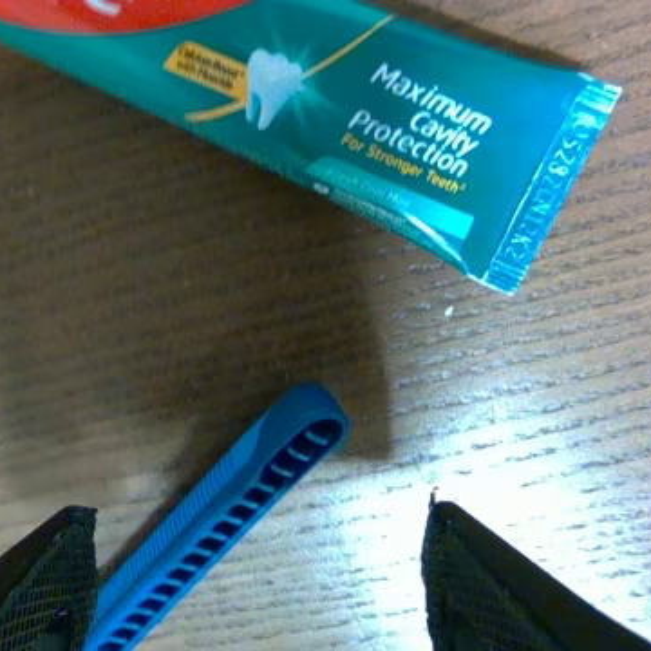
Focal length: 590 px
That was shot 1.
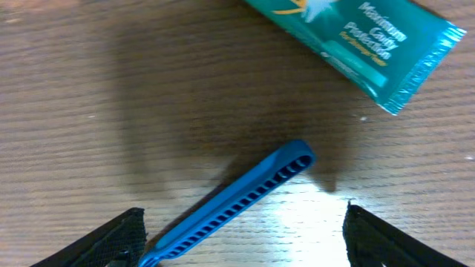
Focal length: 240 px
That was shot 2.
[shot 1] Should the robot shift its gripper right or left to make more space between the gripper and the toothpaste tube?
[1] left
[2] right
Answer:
[1] left
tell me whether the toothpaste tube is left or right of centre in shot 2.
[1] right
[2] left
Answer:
[1] right
